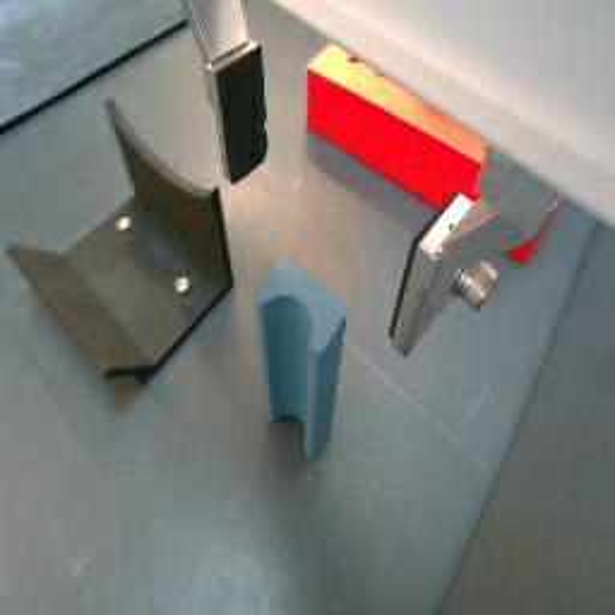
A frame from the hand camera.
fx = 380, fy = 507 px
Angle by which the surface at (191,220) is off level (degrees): 90 degrees
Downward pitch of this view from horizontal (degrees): 54 degrees
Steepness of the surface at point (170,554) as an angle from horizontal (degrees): 0 degrees
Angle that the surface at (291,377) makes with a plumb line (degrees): 0 degrees
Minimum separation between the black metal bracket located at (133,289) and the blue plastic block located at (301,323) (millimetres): 75 mm
